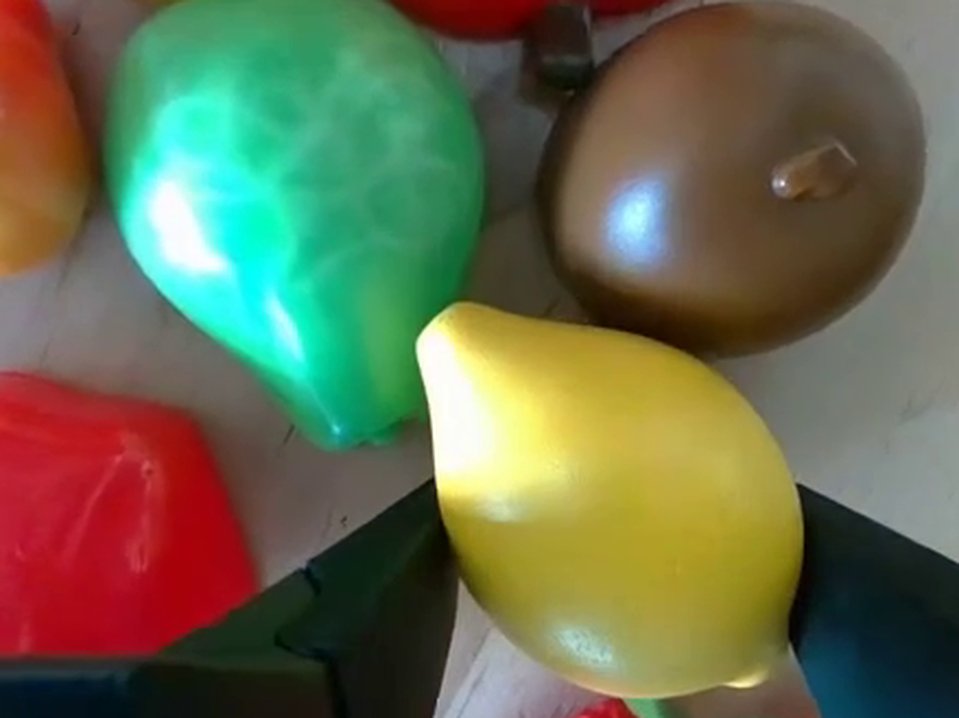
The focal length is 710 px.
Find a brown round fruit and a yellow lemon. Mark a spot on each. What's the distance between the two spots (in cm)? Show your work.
Brown round fruit: pixel (739, 175), depth ~ 8.2 cm
Yellow lemon: pixel (608, 513), depth ~ 7.6 cm
Difference across the image ~ 4.1 cm
Depth difference = 8.2 - 7.6 = 0.6 cm
Total distance = sqrt(difference across the image**2 + depth difference**2) = sqrt(4.1**2 + 0.6**2) = 4.1 cm
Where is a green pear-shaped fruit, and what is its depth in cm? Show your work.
Location: (304, 199)
Edges: (119, 224), (481, 224)
Size in the image = 481 - 119 = 362 px
Actual size ~ 4.4 cm
Distance from the camera = focal length * actual size / size in the image = 710 * 4.4 / 362 = 8.6 cm
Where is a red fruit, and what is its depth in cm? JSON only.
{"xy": [29, 527], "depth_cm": 8.6}
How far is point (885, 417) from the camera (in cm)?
12.3
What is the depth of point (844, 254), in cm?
8.6
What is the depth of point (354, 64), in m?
0.081
